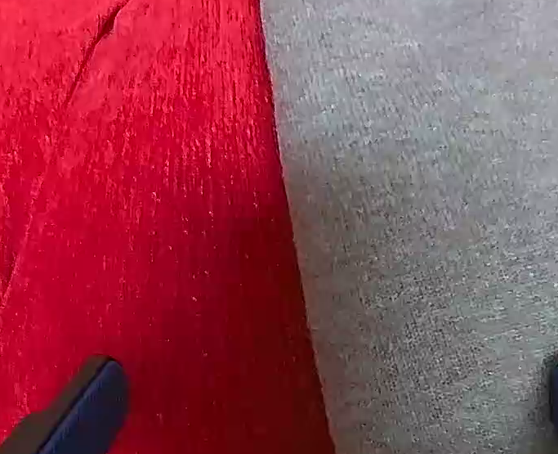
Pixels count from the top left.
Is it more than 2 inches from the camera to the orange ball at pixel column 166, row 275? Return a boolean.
not in the image

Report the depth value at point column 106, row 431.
about 4.1 inches

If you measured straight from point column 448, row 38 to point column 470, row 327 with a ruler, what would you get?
about 3.8 inches

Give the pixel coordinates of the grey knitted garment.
column 537, row 212

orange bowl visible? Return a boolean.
false

